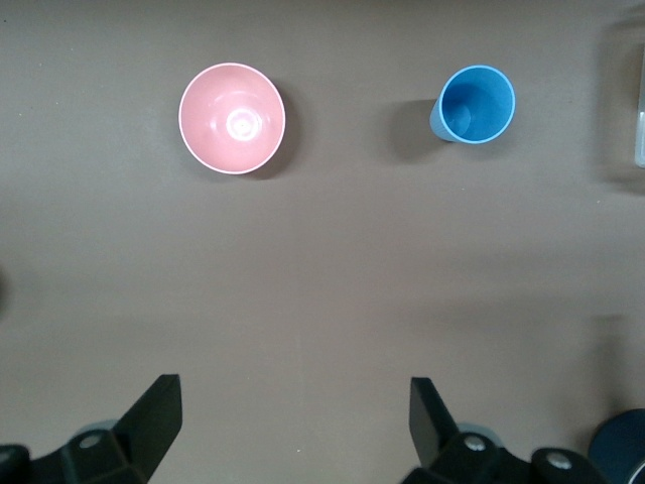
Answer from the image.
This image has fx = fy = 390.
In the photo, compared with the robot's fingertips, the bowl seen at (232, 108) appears higher.
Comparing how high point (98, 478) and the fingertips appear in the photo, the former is lower.
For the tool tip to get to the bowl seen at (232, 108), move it 11.1 centimeters to the left, 19.9 centimeters up and 38.8 centimeters forward.
